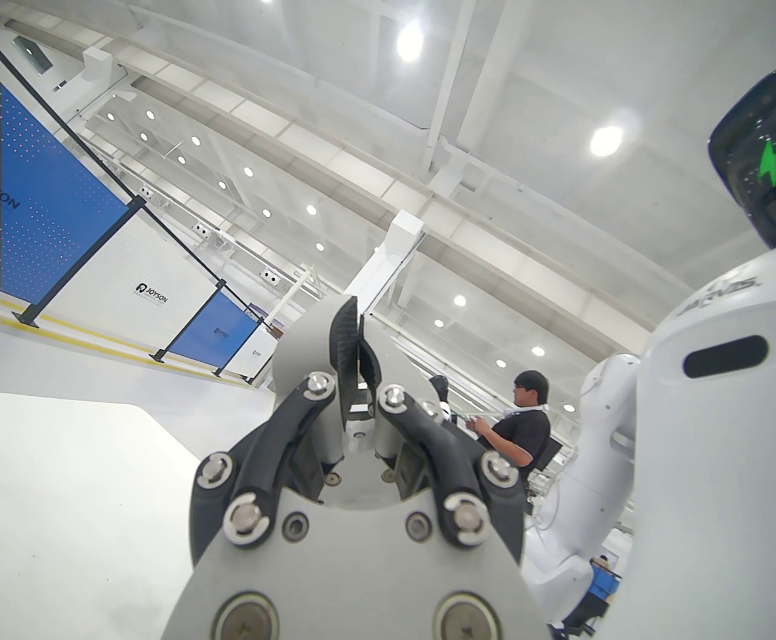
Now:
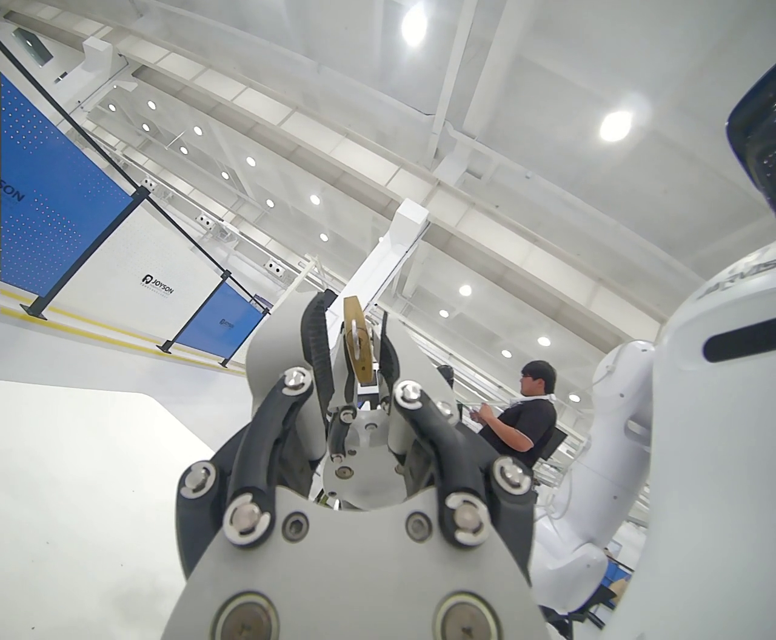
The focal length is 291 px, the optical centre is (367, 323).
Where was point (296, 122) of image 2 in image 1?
[293, 134]
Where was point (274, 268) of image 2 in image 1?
[269, 277]
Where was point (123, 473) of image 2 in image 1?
[112, 486]
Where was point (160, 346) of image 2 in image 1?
[153, 356]
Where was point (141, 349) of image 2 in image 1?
[133, 358]
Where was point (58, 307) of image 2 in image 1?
[51, 315]
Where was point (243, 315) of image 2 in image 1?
[237, 324]
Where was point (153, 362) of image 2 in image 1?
[145, 371]
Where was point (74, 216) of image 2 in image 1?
[70, 224]
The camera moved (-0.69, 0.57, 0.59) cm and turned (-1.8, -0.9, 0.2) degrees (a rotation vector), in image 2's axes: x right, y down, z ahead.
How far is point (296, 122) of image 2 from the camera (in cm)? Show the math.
Match in image 1: (293, 134)
Lens distortion: small
With the camera's turn undone = (293, 134) rotated by (1.8, 0.9, -0.2) degrees = (296, 122)
Disparity in x = 296 − 296 = 0 px, too small to triangulate
Depth by eye ≈ 433.2 cm
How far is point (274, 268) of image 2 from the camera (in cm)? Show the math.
Match in image 1: (269, 277)
Lens distortion: small
With the camera's turn undone = (269, 277) rotated by (1.8, 0.9, -0.2) degrees = (273, 268)
Disparity in x = 273 − 274 = -1 px, too small to triangulate
Depth by eye ≈ 634.7 cm
